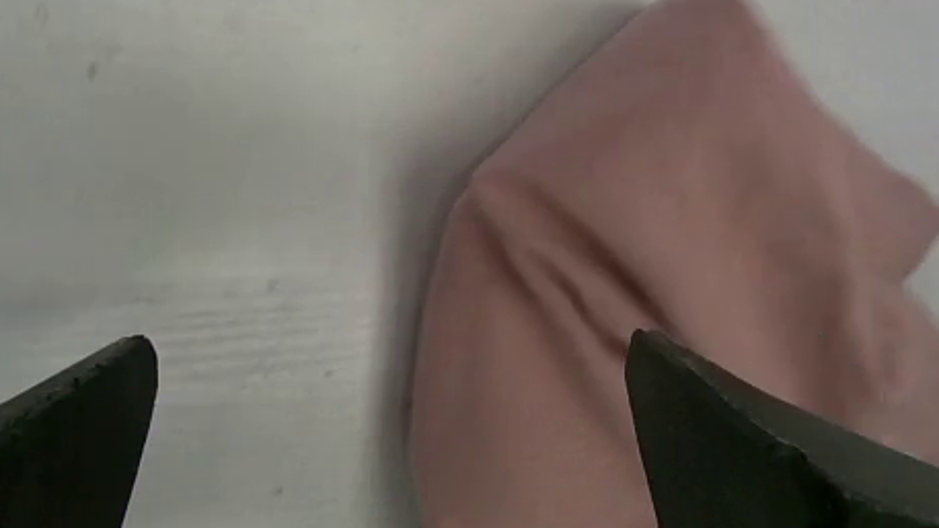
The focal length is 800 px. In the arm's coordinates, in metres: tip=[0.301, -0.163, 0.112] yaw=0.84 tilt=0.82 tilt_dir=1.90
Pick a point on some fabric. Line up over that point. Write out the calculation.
Fabric: pixel (681, 196)
Where the gripper would land: (242, 245)
Offset right in the image ≈ 0.110 m
Offset up in the image ≈ 0.017 m
Image right, in the arm's axes = (cos(yaw), sin(yaw)) = (cos(0.84), sin(0.84)) = (0.667, 0.745)
Image up, in the arm's axes = (-sin(yaw), cos(yaw)) = (-0.745, 0.667)
Move = offset right × image right + offset up × image up = 0.110 × (0.667, 0.745) + 0.017 × (-0.745, 0.667) = (0.061, 0.093) m
Goal = tip + move = (0.301, -0.163) + (0.061, 0.093) = (0.362, -0.070) m
Length of the move = √(0.061² + 0.093²) = 0.111 m
Lined up to begin with (within 0.02 m)? 0.111 ≥ 0.02, so no
